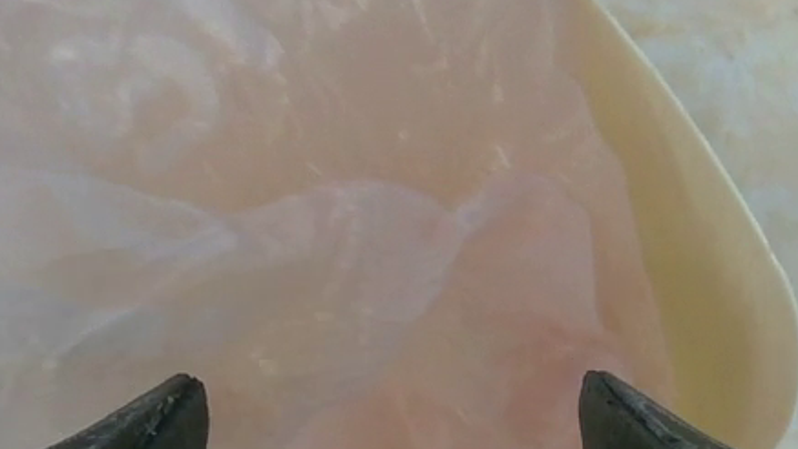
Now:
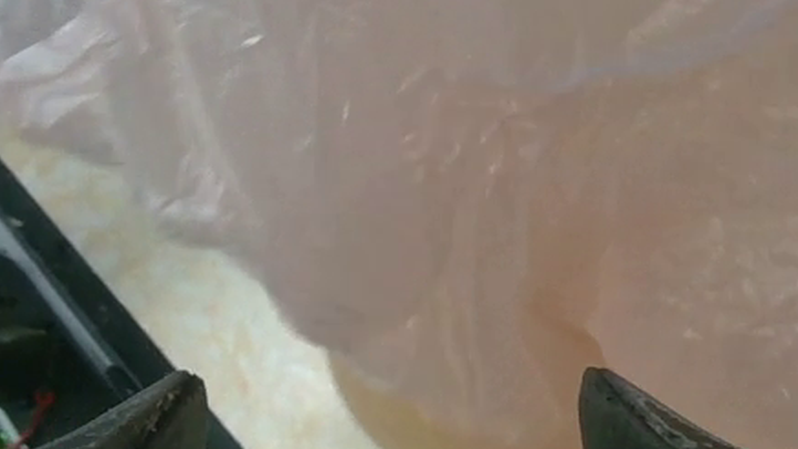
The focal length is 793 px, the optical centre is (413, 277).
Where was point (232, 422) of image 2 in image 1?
out of view
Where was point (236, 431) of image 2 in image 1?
out of view
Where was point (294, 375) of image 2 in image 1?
out of view
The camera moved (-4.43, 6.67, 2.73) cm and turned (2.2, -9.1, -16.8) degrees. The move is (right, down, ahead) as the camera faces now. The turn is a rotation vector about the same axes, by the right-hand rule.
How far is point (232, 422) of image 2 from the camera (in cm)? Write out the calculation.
Same point in image 1: out of view, so can't triangulate
Depth by eye: about 51.1 cm
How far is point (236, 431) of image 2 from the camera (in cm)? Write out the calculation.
Same point in image 1: out of view, so can't triangulate
Depth by eye: about 50.8 cm
